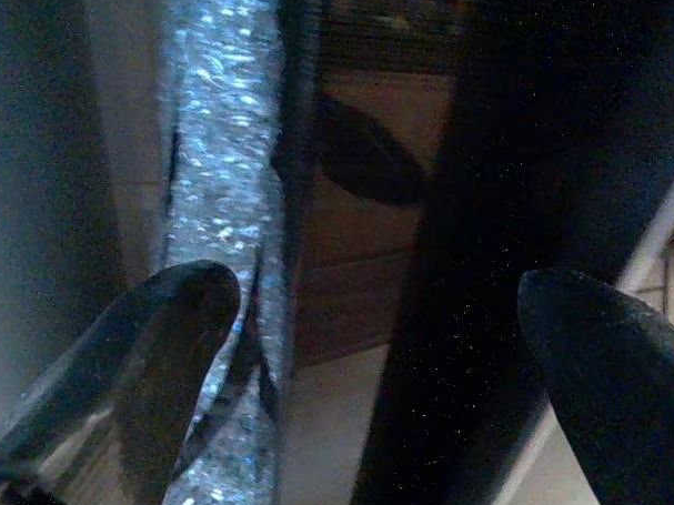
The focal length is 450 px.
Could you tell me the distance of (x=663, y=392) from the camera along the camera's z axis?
60mm

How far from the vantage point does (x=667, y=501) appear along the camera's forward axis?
0.197 ft

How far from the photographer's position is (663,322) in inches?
2.71

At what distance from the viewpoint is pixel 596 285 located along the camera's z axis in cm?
7.8

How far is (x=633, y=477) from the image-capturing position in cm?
6.4

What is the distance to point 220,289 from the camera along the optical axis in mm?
96

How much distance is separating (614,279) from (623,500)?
0.056 m

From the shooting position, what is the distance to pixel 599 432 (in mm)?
71

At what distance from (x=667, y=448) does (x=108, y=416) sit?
0.237 feet

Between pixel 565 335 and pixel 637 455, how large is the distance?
0.027 metres

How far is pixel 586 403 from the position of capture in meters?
0.075

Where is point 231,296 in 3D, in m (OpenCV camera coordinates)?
(-0.023, 0.010, 0.099)

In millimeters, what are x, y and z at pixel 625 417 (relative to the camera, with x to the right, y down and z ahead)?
(43, 25, 66)

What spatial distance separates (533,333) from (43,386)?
8.6 cm

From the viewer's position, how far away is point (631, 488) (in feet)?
0.212

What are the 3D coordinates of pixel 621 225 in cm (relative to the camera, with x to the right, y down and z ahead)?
(6.0, -0.6, 9.4)

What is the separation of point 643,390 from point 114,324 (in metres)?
0.077
